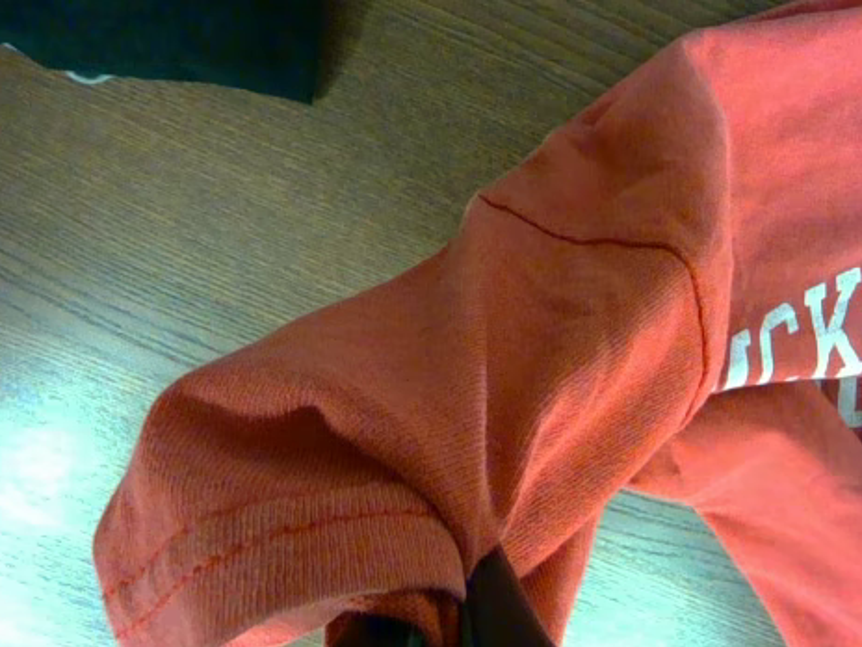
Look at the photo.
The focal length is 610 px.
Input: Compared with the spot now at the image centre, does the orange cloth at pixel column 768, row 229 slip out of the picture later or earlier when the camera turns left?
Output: earlier
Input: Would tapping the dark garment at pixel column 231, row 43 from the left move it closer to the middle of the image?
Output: yes
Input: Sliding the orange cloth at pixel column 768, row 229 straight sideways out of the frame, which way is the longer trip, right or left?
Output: left
